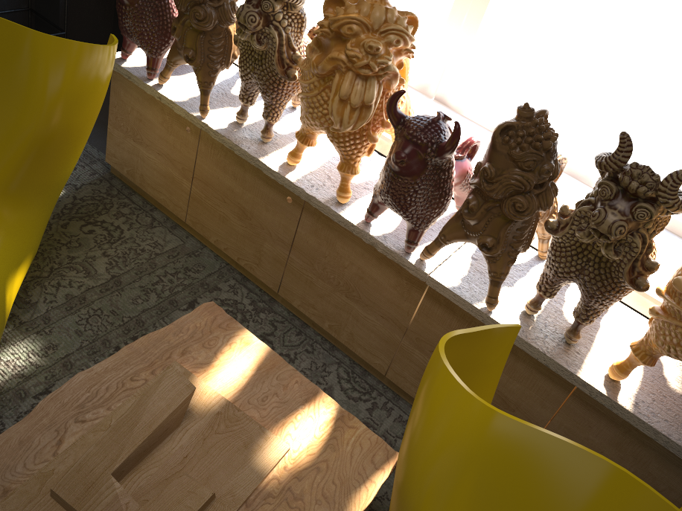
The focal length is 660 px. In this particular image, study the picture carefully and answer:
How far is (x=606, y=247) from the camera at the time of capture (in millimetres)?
1452

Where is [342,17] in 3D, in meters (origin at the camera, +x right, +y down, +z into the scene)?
(0.00, -0.57, 1.54)

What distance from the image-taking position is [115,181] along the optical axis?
8.38 feet

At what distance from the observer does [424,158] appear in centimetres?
161

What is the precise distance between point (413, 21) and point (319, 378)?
1109 mm

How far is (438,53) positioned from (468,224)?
111 centimetres

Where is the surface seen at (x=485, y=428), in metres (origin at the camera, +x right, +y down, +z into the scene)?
(0.21, 0.25, 1.00)

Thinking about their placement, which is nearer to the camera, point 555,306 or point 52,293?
point 555,306

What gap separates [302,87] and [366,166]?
0.44 meters

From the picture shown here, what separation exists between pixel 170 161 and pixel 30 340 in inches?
29.7

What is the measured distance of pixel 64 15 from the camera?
2.87 m

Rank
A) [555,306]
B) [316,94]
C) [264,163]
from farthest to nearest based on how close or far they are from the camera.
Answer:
[264,163] > [555,306] > [316,94]

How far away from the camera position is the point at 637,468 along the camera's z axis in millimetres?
1697

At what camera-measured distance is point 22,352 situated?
1.87 m

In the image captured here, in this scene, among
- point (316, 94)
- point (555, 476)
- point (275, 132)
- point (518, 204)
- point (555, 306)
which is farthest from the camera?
point (275, 132)

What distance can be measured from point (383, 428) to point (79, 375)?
917 mm

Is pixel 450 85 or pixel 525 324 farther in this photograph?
pixel 450 85

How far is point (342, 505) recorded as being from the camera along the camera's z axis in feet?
4.80

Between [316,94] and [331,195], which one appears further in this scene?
[331,195]

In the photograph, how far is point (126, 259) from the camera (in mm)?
2255

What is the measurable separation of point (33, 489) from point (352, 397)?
1.01 m

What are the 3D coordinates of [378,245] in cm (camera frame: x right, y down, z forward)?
(10, -3, 184)
